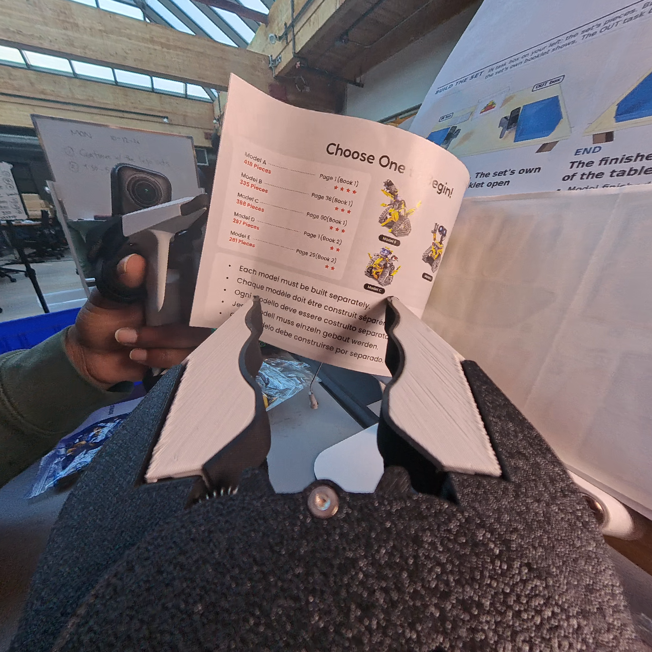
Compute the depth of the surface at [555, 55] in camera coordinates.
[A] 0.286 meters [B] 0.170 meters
B
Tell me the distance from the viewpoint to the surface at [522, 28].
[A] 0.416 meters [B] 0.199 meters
B
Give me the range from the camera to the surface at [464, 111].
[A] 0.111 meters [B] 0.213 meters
B
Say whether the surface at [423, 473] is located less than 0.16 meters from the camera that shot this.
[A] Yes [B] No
A
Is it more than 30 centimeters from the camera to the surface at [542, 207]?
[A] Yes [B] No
B
